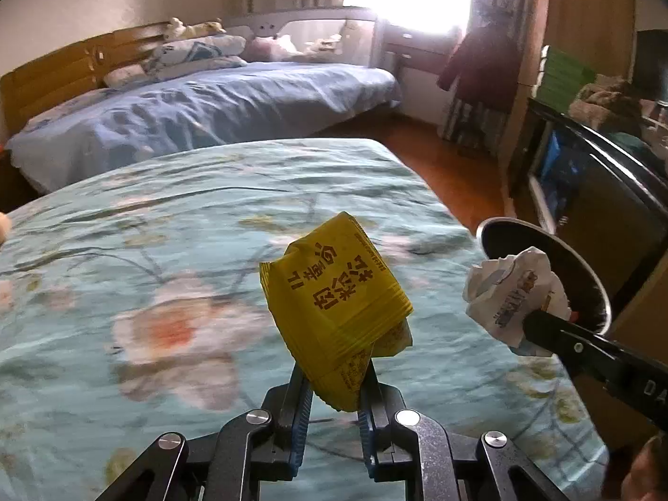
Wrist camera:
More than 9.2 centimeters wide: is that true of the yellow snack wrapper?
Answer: no
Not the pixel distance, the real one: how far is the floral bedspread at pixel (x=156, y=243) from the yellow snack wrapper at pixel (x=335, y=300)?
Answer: 19.9 centimeters
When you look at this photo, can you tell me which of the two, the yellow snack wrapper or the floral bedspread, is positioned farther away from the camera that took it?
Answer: the floral bedspread
